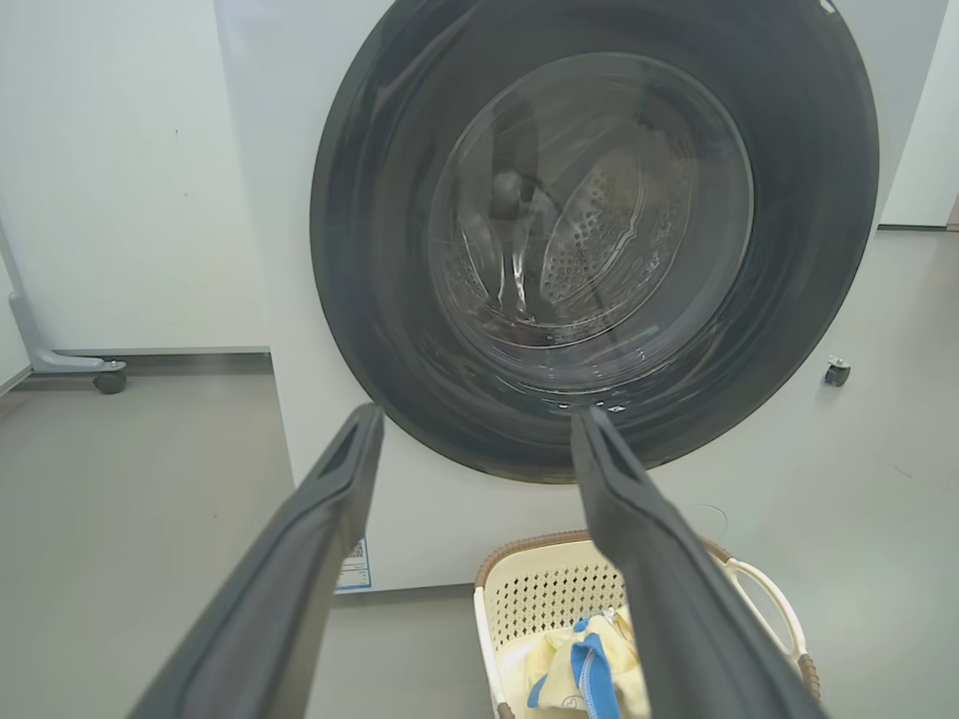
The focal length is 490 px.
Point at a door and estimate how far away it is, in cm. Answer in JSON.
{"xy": [396, 150], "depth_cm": 37.1}
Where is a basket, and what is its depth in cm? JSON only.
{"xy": [535, 569], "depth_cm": 54.8}
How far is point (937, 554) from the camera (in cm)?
70.8
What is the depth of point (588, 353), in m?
0.528
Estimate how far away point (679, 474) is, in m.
0.577
